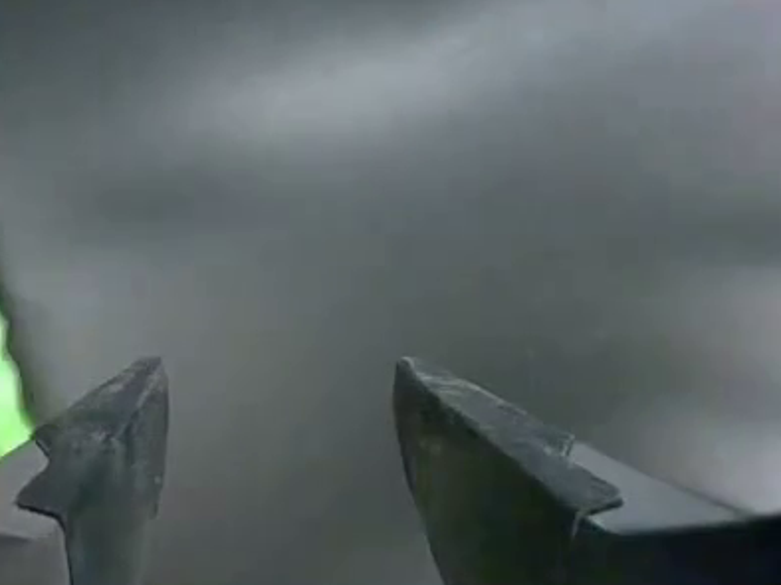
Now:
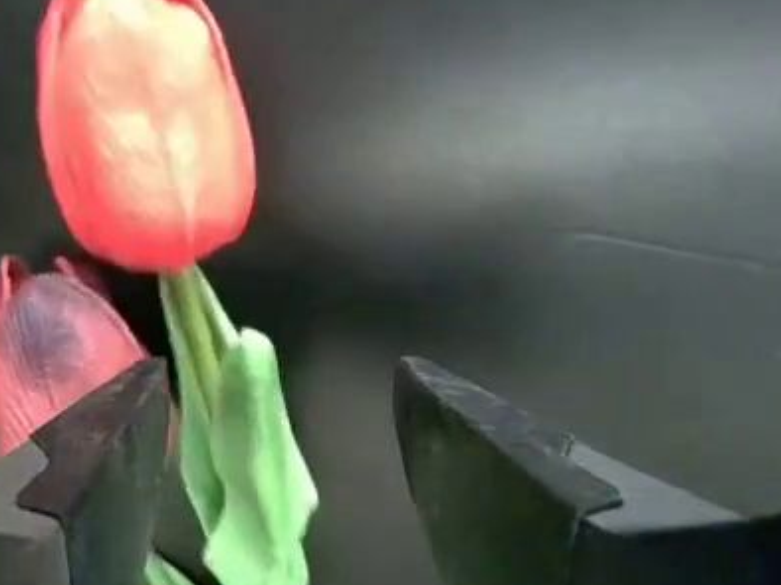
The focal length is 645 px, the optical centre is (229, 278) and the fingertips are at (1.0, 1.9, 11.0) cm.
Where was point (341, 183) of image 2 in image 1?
[35, 164]
